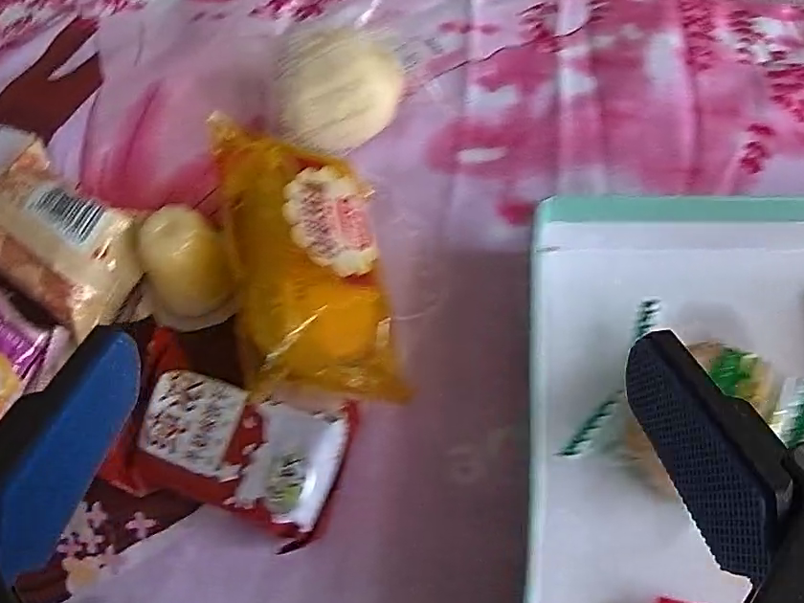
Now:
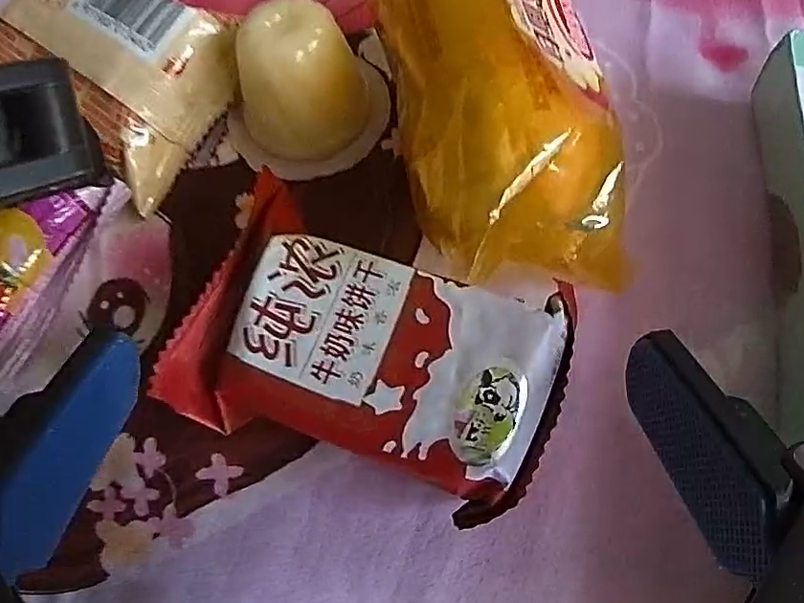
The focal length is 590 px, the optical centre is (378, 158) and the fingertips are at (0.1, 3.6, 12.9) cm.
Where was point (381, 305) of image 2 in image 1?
[226, 416]
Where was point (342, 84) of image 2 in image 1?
[212, 267]
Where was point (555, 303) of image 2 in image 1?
[338, 415]
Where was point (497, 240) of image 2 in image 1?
[293, 377]
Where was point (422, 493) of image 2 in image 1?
[269, 536]
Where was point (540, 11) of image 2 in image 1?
[321, 221]
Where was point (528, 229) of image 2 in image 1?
[311, 370]
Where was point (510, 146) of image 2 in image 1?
[286, 323]
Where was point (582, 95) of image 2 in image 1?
[345, 281]
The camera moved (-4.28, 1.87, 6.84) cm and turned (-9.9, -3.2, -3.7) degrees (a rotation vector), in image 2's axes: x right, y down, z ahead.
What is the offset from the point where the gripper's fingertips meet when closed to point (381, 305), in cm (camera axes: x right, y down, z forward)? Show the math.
Match in image 1: (226, 416)
Lens distortion: too large to triangulate
Estimated depth ~ 11.3 cm
Right of the camera = (x - centre x) * depth / focal length = (381 - 378) * 11.3 / 590 = 0.1 cm
Down from the camera = (y - centre y) * depth / focal length = (305 - 158) * 11.3 / 590 = 2.8 cm
Offset = (right, down, depth) - fingertips = (0.1, 2.8, 11.3) - (0.1, 3.6, 12.9) = (0.0, -0.8, -1.6) cm
Is that point where the fingertips would close? maybe
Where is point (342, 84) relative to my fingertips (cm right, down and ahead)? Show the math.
Match in image 1: (212, 267)
Lens distortion: too large to triangulate
Estimated depth ~ 15.0 cm
Right of the camera = (x - centre x) * depth / focal length = (342 - 378) * 15.0 / 590 = -0.9 cm
Down from the camera = (y - centre y) * depth / focal length = (84 - 158) * 15.0 / 590 = -1.9 cm
Offset = (right, down, depth) - fingertips = (-0.9, -1.9, 15.0) - (0.1, 3.6, 12.9) = (-1.0, -5.5, 2.1) cm
Is that point where the fingertips would close? no
